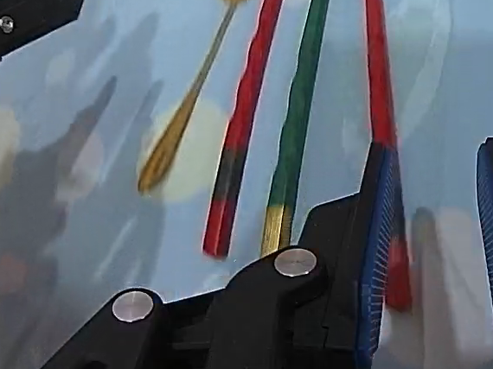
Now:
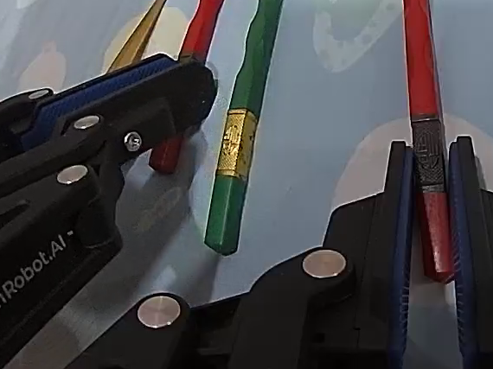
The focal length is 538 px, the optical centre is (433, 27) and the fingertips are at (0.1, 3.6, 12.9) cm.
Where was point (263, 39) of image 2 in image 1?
[295, 139]
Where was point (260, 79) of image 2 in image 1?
[294, 178]
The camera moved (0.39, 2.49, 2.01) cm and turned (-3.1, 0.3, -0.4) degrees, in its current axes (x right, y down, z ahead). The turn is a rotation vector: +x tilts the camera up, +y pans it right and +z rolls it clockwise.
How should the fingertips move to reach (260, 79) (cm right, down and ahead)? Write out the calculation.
Match in image 1: (294, 178)
Lens distortion: too large to triangulate
Depth by eye: about 15.1 cm
Right of the camera: about -5.0 cm
Down from the camera: about 1.5 cm
From the fingertips = (right, down, depth) - fingertips = (-5.0, 1.5, 15.1) - (0.1, 3.6, 12.9) = (-5.1, -2.1, 2.2) cm
Between the fingers? no
